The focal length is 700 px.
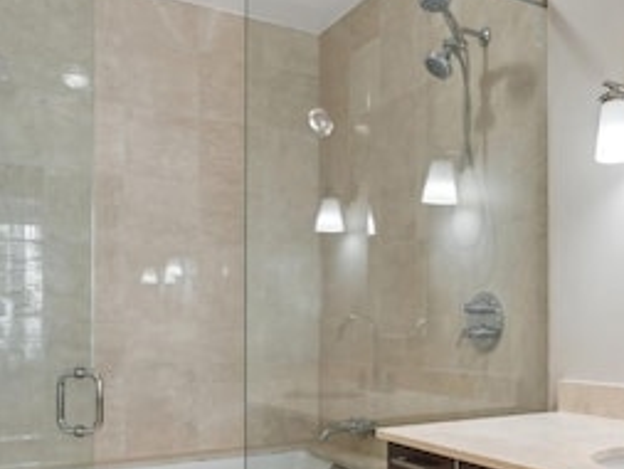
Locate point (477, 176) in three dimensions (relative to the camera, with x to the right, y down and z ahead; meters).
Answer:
(0.52, -0.18, 2.17)

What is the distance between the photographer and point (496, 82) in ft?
7.37

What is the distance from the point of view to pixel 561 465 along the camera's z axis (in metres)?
1.27

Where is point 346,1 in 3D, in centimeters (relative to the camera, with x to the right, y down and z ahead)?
(13, -66, 218)

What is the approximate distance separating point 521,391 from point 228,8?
2569 millimetres

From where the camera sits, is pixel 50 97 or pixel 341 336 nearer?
pixel 341 336

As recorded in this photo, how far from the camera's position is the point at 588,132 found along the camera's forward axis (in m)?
2.11

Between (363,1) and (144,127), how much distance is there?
5.76 feet

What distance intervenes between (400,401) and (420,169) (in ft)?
2.26

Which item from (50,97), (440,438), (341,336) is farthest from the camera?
(50,97)

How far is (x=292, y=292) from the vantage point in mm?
1935

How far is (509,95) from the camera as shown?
2263 millimetres

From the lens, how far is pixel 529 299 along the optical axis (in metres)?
2.18

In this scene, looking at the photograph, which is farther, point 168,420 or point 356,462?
point 168,420

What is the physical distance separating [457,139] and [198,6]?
81.8 inches

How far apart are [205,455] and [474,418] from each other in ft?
6.01

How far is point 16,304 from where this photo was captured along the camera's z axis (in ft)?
7.18

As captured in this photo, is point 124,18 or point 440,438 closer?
point 440,438

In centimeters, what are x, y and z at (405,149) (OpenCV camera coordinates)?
(29, -24, 210)

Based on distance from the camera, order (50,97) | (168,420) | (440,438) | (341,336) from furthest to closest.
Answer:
1. (168,420)
2. (50,97)
3. (341,336)
4. (440,438)

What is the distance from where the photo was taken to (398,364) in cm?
200

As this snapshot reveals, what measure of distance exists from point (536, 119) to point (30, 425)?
179 centimetres

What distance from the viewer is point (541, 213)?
2.24m
